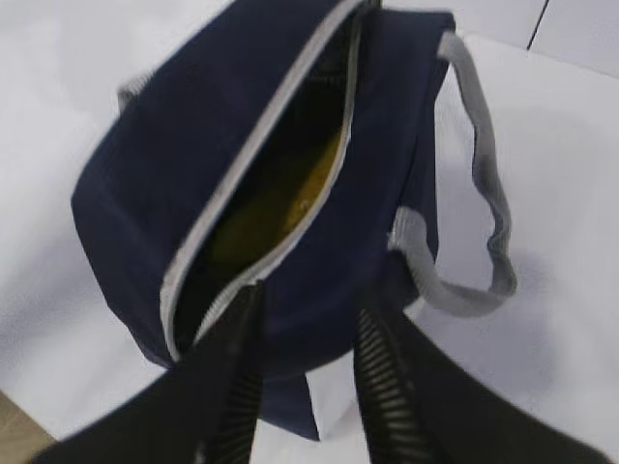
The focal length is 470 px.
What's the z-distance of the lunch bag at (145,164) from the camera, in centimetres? 20.1
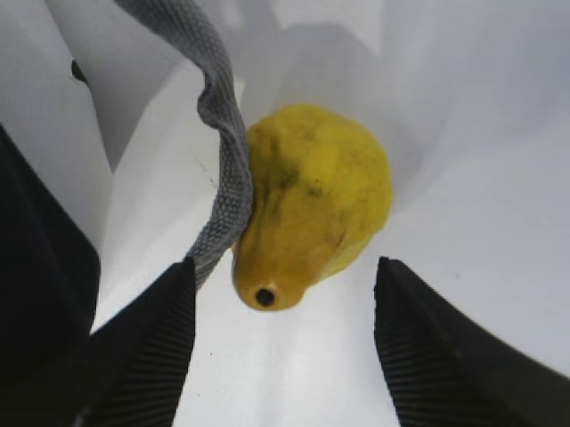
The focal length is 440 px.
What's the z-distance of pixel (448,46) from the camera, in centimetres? 20.4
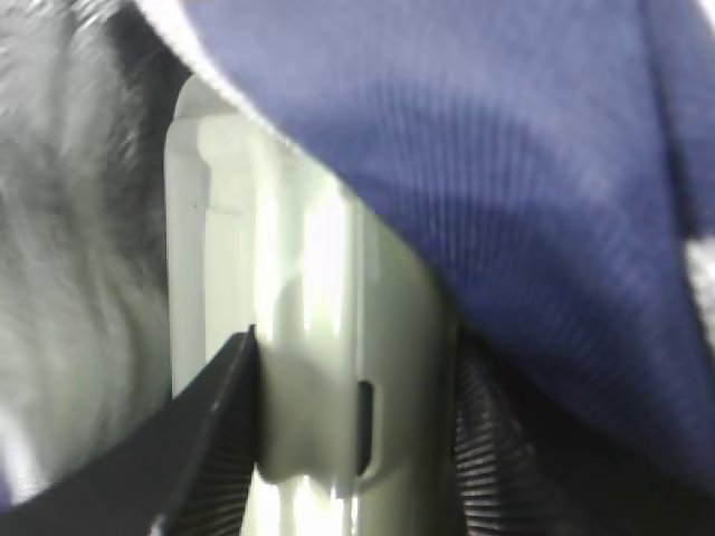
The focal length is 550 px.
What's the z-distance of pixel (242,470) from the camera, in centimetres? 9.4
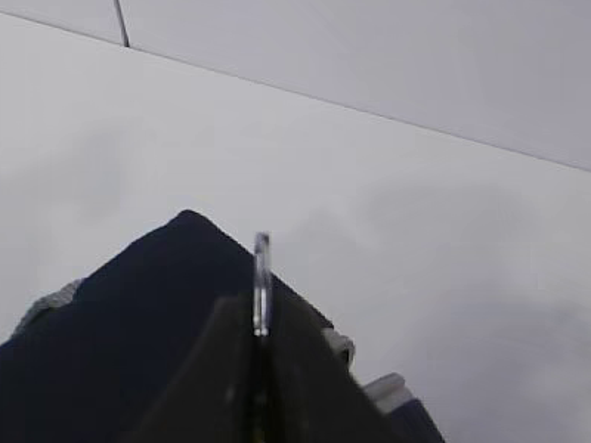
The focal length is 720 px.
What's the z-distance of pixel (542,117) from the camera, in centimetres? 49.0
